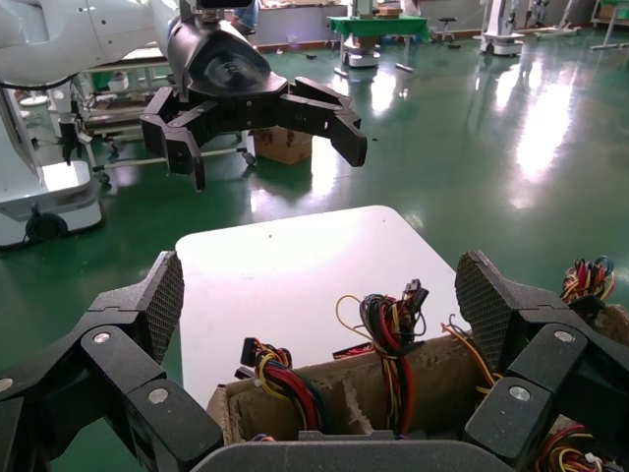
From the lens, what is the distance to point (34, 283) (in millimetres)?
1575

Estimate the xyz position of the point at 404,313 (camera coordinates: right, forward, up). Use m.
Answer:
(0.072, 0.351, -0.063)

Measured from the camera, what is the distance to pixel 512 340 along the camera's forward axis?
11.7cm

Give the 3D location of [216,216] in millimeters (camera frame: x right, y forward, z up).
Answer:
(-470, 2033, 92)

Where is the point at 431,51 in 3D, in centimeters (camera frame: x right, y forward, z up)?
(144.1, 539.4, 227.6)

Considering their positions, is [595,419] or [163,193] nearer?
[595,419]

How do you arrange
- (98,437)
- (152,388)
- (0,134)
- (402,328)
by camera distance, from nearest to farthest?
(152,388) → (402,328) → (98,437) → (0,134)

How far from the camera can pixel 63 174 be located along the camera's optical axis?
1.825 meters

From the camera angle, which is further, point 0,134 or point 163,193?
point 163,193

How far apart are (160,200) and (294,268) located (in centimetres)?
154.2

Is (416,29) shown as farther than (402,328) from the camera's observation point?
Yes

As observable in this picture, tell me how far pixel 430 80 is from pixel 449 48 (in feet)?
5.824

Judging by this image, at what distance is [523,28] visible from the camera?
551.9 centimetres

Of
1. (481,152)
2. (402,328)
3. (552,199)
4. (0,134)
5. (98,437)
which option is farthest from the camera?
(481,152)

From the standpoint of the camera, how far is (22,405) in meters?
0.077

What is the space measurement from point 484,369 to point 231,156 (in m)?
2.472

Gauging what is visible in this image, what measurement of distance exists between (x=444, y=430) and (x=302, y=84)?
0.350 meters

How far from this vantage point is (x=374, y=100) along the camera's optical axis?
3626 millimetres

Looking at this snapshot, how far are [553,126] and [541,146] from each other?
0.427 meters

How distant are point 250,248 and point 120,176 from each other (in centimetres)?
184.3

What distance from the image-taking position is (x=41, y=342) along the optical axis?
4.338ft

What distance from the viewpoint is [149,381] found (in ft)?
0.275

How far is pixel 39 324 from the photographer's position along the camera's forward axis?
1.386 meters
